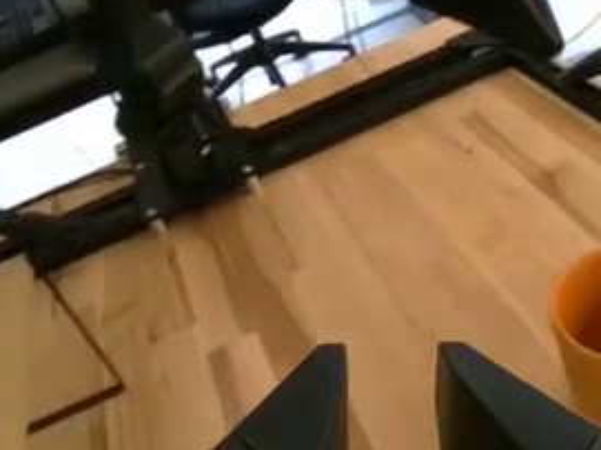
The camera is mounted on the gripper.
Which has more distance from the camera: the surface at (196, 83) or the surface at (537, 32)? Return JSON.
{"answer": "surface at (196, 83)"}
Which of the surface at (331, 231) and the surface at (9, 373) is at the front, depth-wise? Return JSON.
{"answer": "surface at (9, 373)"}
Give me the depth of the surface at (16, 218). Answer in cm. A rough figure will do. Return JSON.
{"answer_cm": 72}
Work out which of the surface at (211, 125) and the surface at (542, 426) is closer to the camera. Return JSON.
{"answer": "surface at (542, 426)"}
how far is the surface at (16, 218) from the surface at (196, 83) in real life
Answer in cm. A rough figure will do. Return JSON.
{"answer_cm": 22}
